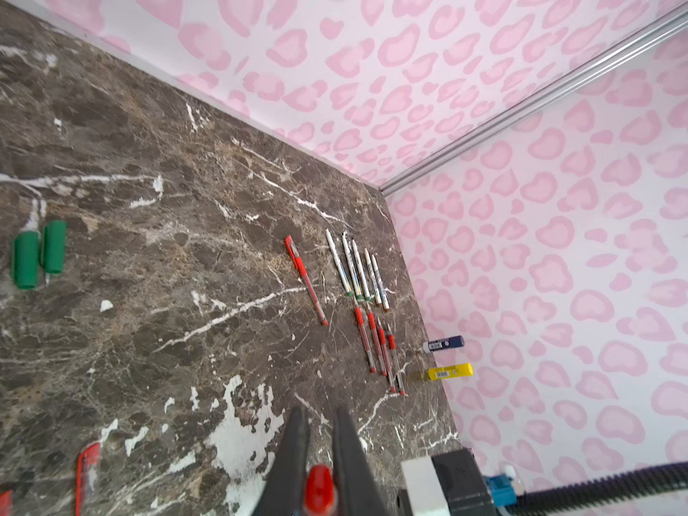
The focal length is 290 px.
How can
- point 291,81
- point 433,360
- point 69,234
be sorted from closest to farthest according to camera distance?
point 69,234, point 291,81, point 433,360

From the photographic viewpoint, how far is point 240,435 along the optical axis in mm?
303

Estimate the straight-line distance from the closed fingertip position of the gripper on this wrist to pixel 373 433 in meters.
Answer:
0.458

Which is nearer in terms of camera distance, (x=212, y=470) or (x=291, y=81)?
(x=212, y=470)

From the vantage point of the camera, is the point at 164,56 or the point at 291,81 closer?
the point at 164,56

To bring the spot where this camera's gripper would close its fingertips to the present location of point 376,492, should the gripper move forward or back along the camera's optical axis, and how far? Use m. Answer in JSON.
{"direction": "back", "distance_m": 0.032}

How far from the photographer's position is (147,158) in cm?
31.7

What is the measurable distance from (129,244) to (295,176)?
33.2 centimetres

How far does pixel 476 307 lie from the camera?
0.817 metres

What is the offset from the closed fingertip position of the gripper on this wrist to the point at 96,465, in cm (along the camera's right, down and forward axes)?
(-17.9, 9.6, 10.9)

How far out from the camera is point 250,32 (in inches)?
15.55

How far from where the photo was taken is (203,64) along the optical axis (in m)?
0.410

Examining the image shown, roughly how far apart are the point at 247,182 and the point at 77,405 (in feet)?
1.059

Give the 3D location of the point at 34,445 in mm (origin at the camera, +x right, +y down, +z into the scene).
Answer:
(-215, 122, 181)

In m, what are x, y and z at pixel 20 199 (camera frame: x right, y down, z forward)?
(-0.268, -0.045, 0.215)

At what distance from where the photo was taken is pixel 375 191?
2.826 feet

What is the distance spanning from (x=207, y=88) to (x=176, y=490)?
488 mm

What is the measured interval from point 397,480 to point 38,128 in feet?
2.116

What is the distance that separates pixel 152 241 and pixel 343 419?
0.297 meters

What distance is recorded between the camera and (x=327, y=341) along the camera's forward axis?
0.469 m

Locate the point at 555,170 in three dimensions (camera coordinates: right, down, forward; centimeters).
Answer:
(49.7, -19.5, 73.6)

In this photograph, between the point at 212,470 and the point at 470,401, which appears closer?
the point at 212,470

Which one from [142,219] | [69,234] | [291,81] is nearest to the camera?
[69,234]

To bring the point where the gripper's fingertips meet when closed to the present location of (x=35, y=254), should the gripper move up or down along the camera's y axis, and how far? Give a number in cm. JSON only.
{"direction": "up", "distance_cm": 5.3}

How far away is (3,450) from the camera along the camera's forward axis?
17.0cm

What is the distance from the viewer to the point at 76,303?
22.4cm

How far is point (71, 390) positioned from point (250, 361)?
16.8 cm
